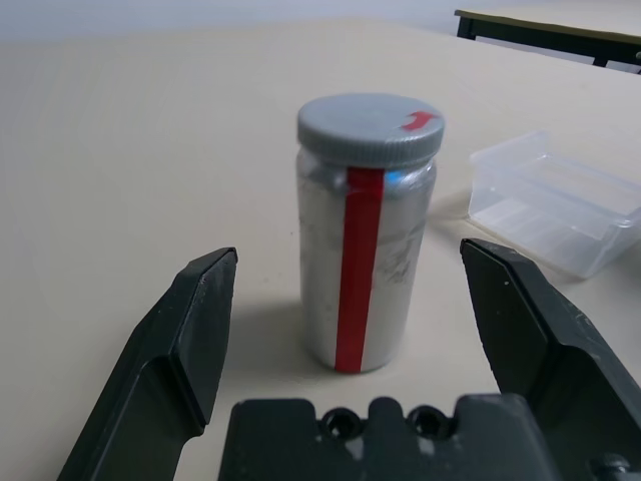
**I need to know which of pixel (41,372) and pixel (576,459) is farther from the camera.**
pixel (41,372)

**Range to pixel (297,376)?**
~18.0 centimetres

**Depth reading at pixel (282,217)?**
~28.0 centimetres

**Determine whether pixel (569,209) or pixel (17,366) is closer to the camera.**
pixel (17,366)

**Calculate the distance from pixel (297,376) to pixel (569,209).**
~19.0 centimetres

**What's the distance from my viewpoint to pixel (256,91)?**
~50.3 centimetres

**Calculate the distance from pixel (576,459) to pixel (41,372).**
~20.0 centimetres

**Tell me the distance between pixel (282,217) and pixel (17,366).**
~16.8 centimetres

